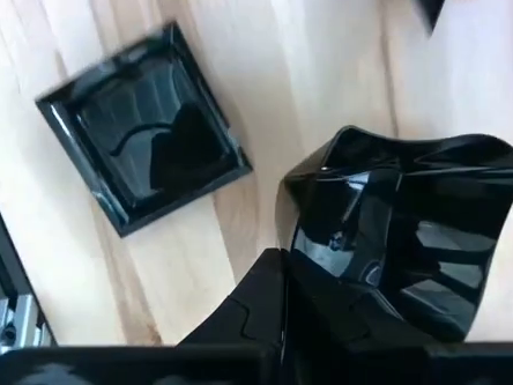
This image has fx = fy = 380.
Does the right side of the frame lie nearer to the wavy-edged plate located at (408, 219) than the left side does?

yes

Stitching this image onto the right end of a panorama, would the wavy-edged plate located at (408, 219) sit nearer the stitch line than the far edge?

no

